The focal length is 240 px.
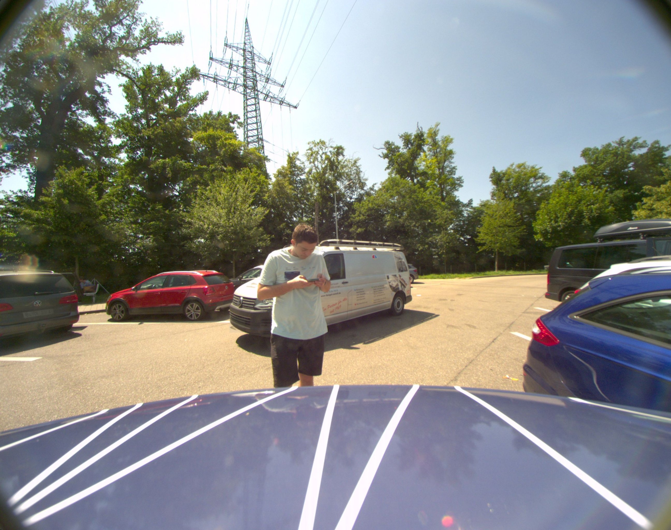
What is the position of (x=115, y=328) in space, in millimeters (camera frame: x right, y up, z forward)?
(-6518, -1785, 6953)

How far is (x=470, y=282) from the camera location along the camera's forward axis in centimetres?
1770

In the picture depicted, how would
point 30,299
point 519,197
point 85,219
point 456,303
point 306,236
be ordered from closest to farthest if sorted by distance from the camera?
point 30,299 → point 456,303 → point 85,219 → point 306,236 → point 519,197

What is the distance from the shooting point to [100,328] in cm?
702

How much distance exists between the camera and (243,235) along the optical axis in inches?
623

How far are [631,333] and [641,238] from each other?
22.1ft

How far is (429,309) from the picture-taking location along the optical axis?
8.34m

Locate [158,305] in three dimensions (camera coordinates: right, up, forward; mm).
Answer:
(-5222, -1112, 6900)

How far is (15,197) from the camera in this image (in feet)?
59.7

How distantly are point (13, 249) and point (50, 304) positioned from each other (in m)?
17.9

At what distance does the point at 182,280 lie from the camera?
23.0 feet

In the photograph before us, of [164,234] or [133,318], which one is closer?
[133,318]

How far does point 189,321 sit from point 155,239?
64.4ft

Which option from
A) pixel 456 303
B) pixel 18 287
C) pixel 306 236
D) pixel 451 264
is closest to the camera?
pixel 18 287

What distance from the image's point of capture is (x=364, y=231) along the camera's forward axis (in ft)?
86.1

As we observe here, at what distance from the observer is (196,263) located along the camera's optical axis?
2053cm

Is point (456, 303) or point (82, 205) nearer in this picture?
point (456, 303)

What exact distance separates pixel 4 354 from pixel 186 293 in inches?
134

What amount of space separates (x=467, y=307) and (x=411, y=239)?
63.7 ft

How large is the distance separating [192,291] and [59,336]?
10.00 feet

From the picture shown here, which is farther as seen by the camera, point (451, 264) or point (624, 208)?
point (624, 208)

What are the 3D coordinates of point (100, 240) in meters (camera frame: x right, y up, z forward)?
(-12.30, 1.44, 12.27)

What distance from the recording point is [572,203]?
24138 mm
